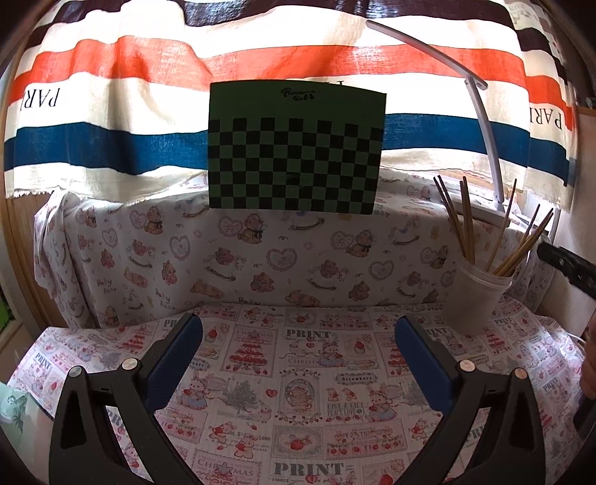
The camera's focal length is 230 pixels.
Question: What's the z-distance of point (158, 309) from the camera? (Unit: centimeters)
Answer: About 29.2 centimeters.

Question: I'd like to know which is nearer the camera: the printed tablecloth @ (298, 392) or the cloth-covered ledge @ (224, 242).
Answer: The nearer one is the printed tablecloth.

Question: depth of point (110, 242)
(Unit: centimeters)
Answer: Roughly 25.8 centimeters from the viewpoint.

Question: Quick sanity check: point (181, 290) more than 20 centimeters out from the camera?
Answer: Yes.

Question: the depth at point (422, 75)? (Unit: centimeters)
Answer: 25.9 centimeters.

